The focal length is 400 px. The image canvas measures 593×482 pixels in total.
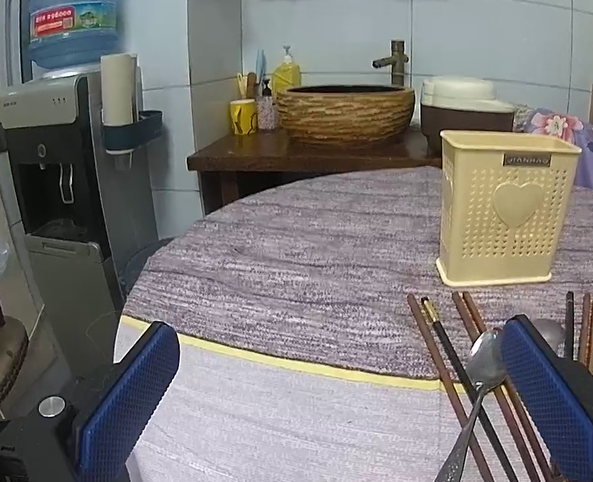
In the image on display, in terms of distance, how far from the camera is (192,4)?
3.007 feet

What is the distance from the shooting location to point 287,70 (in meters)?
1.239

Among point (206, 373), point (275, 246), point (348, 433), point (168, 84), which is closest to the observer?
point (348, 433)

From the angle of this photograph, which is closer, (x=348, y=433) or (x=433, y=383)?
(x=348, y=433)

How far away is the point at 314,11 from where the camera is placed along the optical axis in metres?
1.194

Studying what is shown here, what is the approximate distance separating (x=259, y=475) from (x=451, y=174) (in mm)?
313

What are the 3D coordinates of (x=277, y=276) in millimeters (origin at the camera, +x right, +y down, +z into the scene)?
(-22, 39, 446)

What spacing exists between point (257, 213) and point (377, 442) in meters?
0.432

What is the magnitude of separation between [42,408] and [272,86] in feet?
4.353

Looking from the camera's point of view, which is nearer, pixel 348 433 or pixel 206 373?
pixel 348 433

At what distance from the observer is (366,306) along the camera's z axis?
1.252 ft

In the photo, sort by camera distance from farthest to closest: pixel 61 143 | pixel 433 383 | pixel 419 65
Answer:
pixel 419 65
pixel 61 143
pixel 433 383

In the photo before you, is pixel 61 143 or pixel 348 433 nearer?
pixel 348 433

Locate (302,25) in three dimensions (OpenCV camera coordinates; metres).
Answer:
(0.005, -0.734, 1.223)

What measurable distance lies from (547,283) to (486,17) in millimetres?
1113

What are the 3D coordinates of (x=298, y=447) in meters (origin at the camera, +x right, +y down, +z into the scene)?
(-0.002, 0.141, 0.246)

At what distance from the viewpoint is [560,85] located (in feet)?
3.631

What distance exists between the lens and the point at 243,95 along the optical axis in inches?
51.69

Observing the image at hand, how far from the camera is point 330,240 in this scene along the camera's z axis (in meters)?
0.523

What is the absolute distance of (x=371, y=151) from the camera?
0.948m

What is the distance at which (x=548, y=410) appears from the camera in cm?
7.3

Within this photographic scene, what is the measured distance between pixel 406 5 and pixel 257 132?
2.169ft

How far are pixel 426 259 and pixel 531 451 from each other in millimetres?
284
